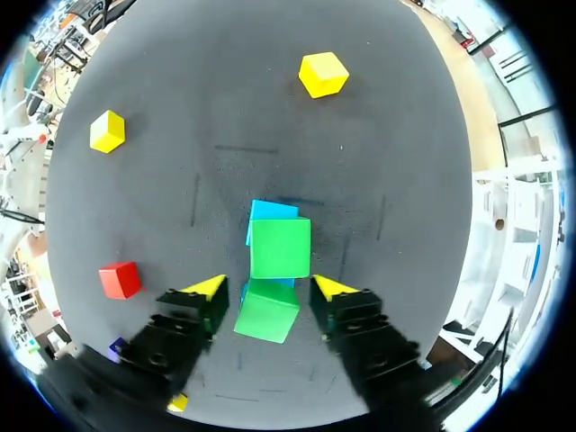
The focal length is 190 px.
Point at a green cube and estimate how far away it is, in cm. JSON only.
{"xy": [279, 242], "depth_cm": 8.9}
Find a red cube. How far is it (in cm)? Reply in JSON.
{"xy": [121, 281], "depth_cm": 11.7}
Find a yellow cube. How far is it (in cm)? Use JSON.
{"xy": [322, 76], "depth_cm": 11.8}
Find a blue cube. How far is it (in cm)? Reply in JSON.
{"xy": [263, 209], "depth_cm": 11.5}
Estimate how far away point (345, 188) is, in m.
0.146
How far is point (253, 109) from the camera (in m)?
0.144
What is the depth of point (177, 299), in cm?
6.7
